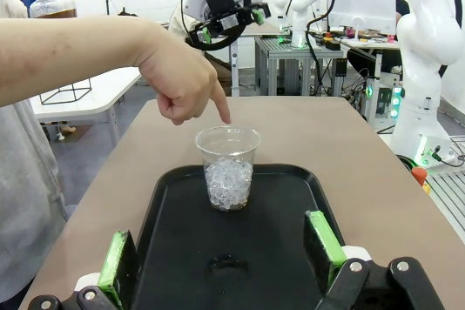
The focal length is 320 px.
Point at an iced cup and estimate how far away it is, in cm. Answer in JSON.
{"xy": [224, 164], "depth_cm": 40.6}
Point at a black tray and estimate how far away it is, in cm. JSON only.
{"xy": [220, 271], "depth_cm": 35.7}
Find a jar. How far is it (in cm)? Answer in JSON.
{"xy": [54, 4], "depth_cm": 83.4}
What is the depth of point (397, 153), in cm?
77.0
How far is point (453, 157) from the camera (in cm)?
69.8
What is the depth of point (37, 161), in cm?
48.2
